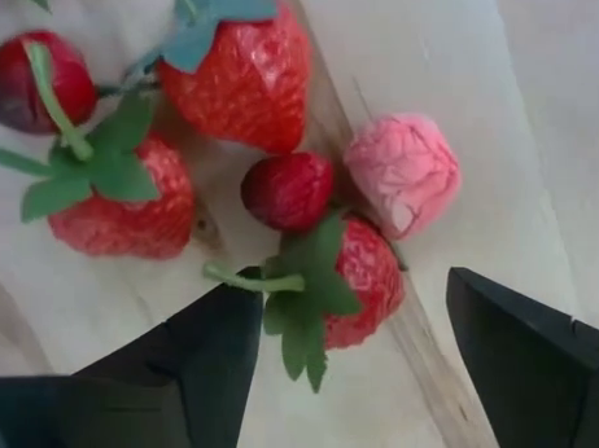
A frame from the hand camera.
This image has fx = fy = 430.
### How far must the fingertips go to be at the strawberry @ (x=348, y=280) (millimeters)?
16

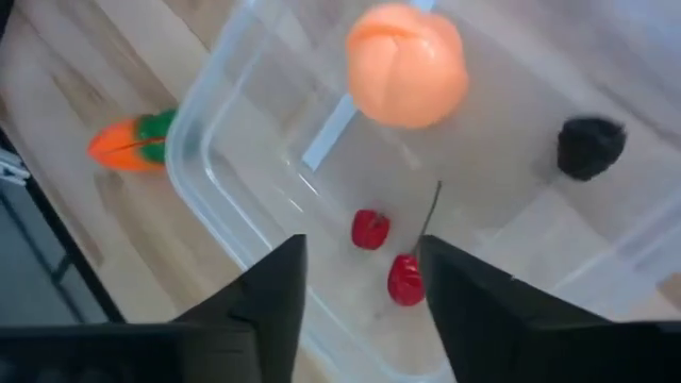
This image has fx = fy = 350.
### How far must the fingertips go to be at the blackberry (millimeters)?
101

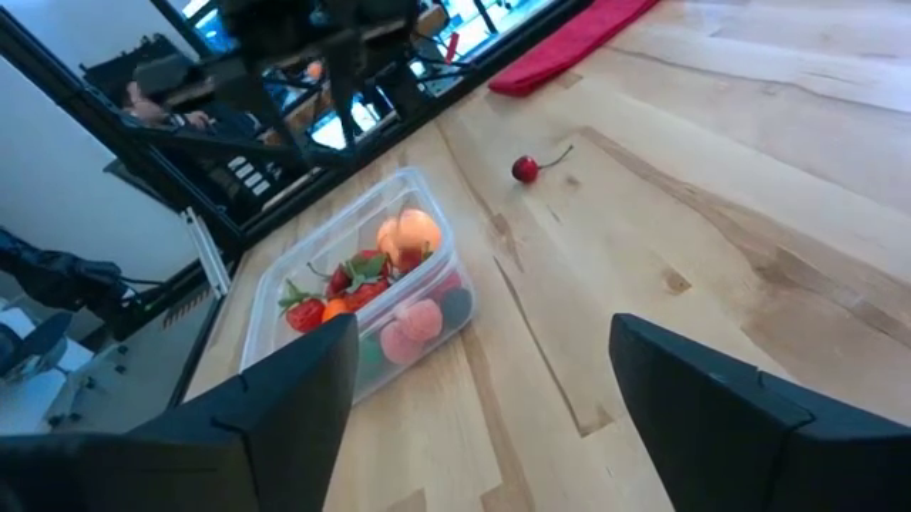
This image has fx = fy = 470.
### How far must the fingertips go to be at the pale orange-pink round fruit @ (x=413, y=226) (millimeters)?
271

